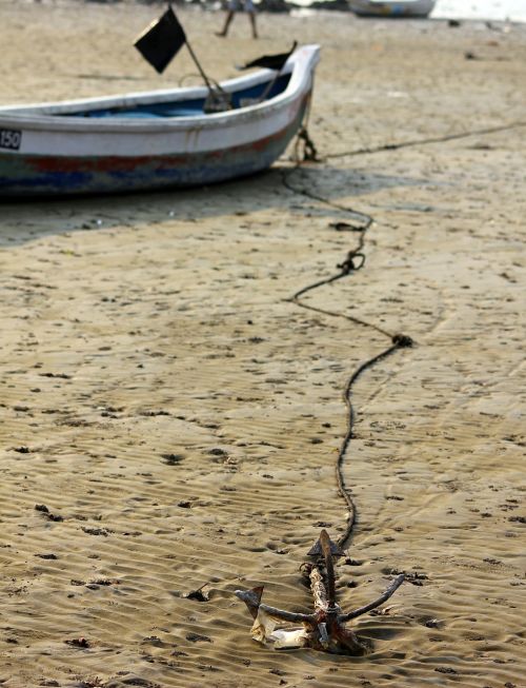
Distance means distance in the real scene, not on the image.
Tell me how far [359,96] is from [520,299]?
36.6 ft

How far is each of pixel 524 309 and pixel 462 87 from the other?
13610 mm

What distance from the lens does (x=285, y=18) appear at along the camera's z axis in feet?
129

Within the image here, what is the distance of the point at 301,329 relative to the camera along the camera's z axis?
833 cm

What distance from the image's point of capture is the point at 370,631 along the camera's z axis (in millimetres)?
4734

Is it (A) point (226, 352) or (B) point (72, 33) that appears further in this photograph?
(B) point (72, 33)

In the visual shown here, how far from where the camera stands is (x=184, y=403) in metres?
6.94

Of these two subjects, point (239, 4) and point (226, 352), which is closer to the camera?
point (226, 352)

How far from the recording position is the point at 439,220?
1159 cm

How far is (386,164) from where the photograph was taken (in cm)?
1433

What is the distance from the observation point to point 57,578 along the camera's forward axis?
195 inches

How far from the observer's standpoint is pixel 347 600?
4953mm

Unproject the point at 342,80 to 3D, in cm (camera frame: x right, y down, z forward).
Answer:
(138, -456, 2162)

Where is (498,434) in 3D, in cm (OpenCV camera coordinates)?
(126, 49, 671)

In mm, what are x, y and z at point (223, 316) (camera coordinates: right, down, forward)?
(-269, -187, 8523)

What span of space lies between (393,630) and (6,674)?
1456mm

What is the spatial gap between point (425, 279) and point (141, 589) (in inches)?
205

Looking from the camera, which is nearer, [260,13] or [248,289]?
[248,289]

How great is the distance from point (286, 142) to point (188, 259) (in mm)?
4467

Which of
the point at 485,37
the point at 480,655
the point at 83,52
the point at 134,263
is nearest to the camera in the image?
the point at 480,655

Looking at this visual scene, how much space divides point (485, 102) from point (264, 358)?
43.3ft

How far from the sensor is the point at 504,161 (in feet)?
48.1

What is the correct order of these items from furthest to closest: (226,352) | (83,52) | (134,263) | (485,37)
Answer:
(485,37) → (83,52) → (134,263) → (226,352)
